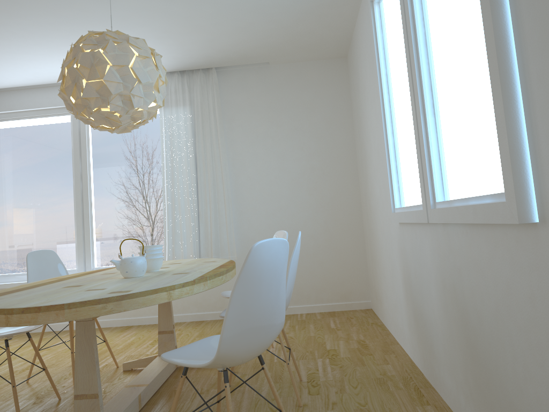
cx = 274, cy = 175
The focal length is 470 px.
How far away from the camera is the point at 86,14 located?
3.73m

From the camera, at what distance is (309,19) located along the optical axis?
414 cm

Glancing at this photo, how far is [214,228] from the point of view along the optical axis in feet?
16.4

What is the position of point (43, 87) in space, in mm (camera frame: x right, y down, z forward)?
(-2625, -1008, 5384)

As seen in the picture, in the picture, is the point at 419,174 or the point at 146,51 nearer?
the point at 419,174

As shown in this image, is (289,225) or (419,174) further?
(289,225)

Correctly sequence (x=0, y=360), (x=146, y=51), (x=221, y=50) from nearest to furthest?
(x=146, y=51), (x=0, y=360), (x=221, y=50)

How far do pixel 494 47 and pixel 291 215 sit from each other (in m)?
3.84

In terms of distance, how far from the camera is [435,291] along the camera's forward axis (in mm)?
2386

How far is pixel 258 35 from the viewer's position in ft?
14.5

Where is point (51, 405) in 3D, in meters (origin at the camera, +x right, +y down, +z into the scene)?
(-1.32, 1.35, 2.80)

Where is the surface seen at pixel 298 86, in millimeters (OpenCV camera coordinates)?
(268, -987, 5210)

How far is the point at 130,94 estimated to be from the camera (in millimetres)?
2692

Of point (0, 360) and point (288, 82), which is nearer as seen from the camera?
point (0, 360)

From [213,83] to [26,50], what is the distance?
5.98ft

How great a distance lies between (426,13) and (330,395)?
6.70 ft

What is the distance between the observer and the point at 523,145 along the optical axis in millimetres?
1314

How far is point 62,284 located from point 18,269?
3.34m

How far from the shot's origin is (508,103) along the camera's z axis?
133 cm

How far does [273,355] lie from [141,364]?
3.10ft

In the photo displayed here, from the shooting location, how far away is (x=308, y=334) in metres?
4.03

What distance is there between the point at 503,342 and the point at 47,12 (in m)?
3.72

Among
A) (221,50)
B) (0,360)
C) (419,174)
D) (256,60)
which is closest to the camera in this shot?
(419,174)
